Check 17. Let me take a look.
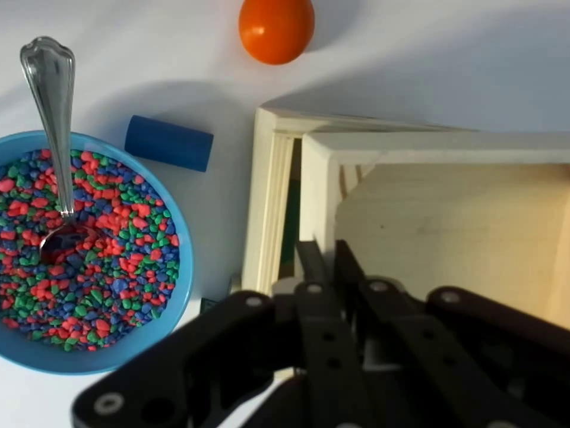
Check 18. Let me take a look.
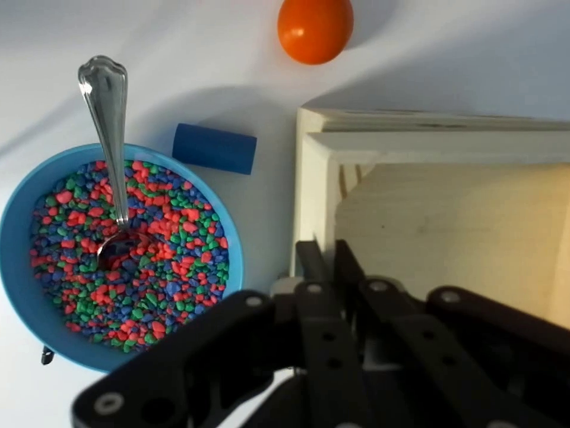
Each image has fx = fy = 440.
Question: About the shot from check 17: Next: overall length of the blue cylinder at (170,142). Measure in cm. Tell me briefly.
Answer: around 6.0 centimeters

